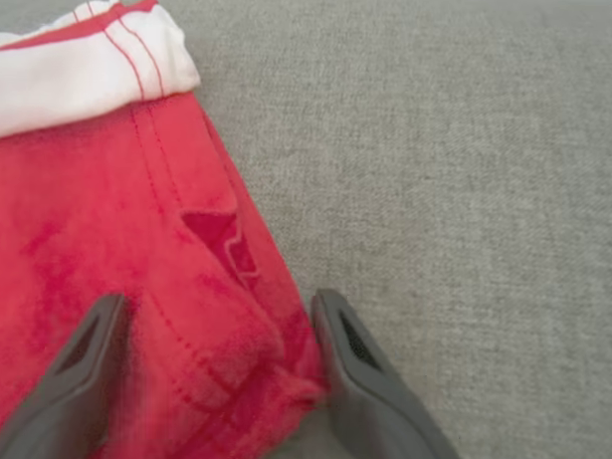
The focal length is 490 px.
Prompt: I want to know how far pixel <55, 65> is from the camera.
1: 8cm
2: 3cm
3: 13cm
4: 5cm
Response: 3

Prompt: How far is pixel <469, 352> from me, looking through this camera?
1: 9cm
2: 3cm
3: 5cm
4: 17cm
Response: 1

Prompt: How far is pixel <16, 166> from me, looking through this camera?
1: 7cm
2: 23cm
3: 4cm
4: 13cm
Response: 4

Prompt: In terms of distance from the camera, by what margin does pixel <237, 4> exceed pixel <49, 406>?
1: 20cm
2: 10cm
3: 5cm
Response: 2

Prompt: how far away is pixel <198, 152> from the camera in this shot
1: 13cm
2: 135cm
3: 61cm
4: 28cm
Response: 1

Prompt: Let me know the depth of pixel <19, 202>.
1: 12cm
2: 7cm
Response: 1

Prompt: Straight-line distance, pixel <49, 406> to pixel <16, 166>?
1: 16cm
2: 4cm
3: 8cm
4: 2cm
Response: 3

